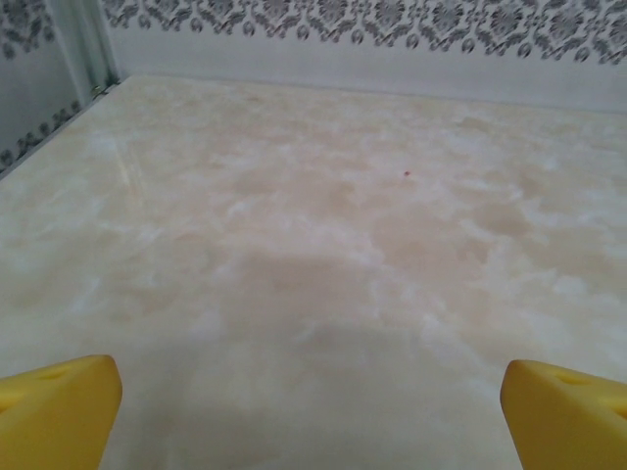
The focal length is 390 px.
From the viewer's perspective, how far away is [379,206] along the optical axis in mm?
266

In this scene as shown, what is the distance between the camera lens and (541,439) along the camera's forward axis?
80 mm

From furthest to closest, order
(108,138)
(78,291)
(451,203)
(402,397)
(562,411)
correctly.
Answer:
1. (108,138)
2. (451,203)
3. (78,291)
4. (402,397)
5. (562,411)

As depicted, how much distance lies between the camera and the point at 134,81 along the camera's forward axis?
41.2 cm

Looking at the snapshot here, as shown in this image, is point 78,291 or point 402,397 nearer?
point 402,397

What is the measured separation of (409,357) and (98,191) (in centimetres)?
22.9

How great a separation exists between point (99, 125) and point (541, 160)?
0.382 m

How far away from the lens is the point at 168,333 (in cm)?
18.5

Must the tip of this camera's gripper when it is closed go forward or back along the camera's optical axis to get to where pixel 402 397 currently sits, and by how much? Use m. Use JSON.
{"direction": "forward", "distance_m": 0.072}

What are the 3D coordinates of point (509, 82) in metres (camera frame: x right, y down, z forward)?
(0.228, -0.175, 0.429)

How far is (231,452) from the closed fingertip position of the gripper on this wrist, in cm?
7.8

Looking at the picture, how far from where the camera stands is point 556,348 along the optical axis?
0.612 ft

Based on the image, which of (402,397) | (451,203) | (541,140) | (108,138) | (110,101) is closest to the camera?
(402,397)

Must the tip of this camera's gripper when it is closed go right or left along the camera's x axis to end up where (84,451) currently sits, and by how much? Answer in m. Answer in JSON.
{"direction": "left", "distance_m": 0.048}

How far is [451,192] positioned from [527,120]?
169 millimetres

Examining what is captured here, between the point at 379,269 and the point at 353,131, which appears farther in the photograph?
the point at 353,131

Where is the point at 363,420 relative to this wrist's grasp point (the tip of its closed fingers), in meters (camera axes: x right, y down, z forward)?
(0.023, 0.041, 0.064)

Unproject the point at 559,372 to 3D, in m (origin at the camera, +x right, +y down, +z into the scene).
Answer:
(0.055, 0.029, 0.083)

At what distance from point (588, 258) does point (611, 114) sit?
0.259 meters

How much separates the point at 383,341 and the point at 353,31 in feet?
1.171

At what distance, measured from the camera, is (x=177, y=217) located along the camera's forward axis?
249 millimetres

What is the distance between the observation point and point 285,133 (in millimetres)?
338

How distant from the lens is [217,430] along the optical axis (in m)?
0.153

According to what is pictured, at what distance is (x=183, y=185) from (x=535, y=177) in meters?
0.269

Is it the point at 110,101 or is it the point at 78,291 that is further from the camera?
the point at 110,101

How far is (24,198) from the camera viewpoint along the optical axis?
259mm

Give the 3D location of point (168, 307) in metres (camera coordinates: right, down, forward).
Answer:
(-0.071, 0.036, 0.196)
